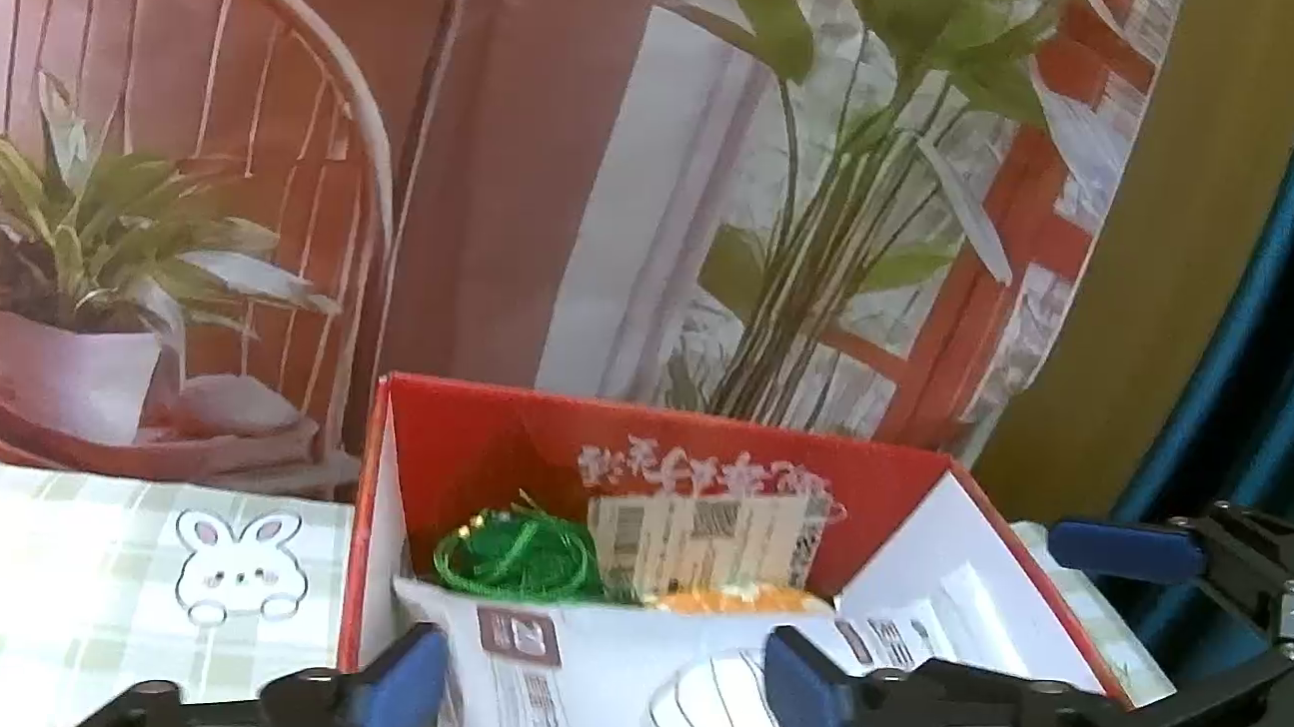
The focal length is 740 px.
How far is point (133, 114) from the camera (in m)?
0.338
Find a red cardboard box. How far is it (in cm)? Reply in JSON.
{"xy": [675, 436], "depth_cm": 34.7}
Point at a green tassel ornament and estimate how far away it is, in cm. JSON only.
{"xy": [516, 557], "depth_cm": 30.0}
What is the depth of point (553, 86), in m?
0.385
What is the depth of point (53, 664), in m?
0.273
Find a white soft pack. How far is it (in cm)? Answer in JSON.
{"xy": [606, 717], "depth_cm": 24.1}
